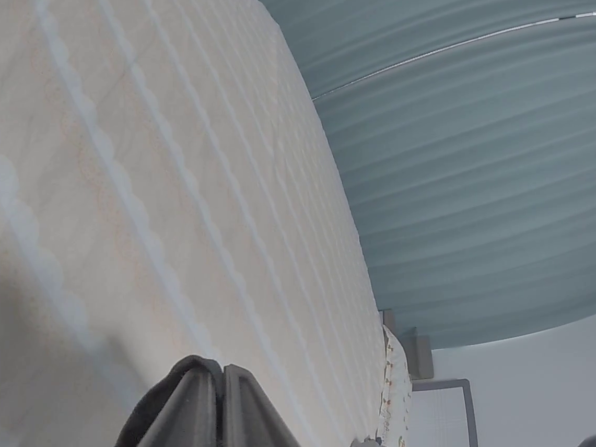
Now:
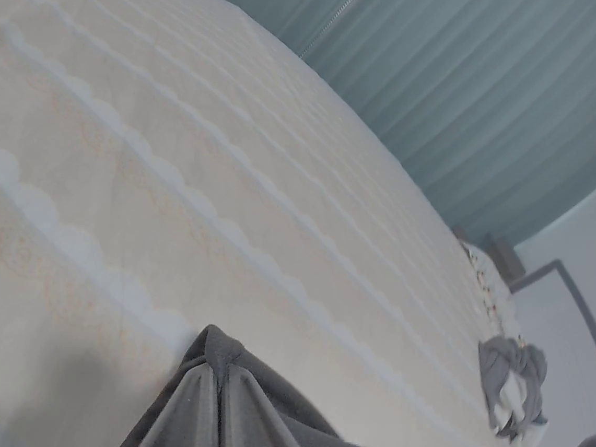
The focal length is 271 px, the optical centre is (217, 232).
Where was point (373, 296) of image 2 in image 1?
hidden
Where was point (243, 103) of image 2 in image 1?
[199, 166]
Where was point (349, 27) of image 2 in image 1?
[370, 93]
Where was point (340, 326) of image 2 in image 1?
hidden
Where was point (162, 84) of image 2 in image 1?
[102, 133]
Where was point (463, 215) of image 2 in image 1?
[397, 304]
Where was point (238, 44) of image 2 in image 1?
[244, 78]
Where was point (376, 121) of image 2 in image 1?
[354, 189]
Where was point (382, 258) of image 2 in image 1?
[274, 367]
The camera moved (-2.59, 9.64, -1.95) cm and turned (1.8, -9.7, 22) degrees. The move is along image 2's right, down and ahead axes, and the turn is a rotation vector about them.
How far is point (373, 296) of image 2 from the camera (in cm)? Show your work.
Same point in image 1: hidden, so can't triangulate
Estimated depth ≈ 24.4 cm
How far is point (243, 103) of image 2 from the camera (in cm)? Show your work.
Same point in image 1: (199, 166)
Lens distortion: too large to triangulate
Estimated depth ≈ 30.5 cm
